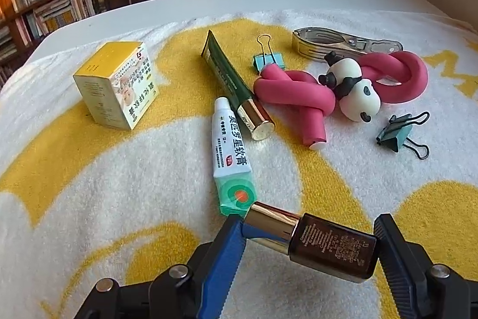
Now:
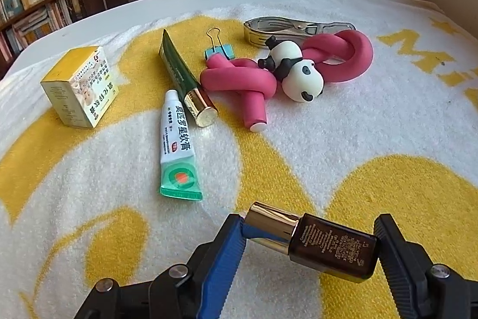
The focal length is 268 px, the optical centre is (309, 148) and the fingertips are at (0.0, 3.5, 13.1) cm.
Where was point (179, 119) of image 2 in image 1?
[233, 130]
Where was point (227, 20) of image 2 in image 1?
[271, 26]
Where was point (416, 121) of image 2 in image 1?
[462, 147]
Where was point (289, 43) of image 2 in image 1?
[350, 61]
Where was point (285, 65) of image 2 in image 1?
[347, 83]
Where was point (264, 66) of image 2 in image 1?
[325, 83]
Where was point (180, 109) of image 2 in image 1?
[234, 120]
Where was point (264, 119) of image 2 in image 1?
[324, 138]
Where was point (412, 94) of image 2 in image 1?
[457, 119]
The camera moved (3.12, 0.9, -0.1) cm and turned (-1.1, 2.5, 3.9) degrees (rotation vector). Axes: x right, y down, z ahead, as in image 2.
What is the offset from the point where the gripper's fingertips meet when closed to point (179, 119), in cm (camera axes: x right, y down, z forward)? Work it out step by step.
Match in image 1: (233, 130)
Lens distortion: too large to triangulate
Estimated depth ≈ 16.6 cm
Right of the camera ≈ -8.8 cm
Down from the camera ≈ -2.0 cm
Offset = (right, down, depth) - fingertips = (-8.8, -2.0, 16.6) - (0.0, 3.5, 13.1) = (-8.8, -5.5, 3.5) cm
Between the fingers? no
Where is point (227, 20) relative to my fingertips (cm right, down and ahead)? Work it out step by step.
Match in image 1: (271, 26)
Lens distortion: too large to triangulate
Estimated depth ≈ 28.1 cm
Right of the camera ≈ -9.7 cm
Down from the camera ≈ -15.2 cm
Offset = (right, down, depth) - fingertips = (-9.7, -15.2, 28.1) - (0.0, 3.5, 13.1) = (-9.7, -18.7, 15.0) cm
Between the fingers? no
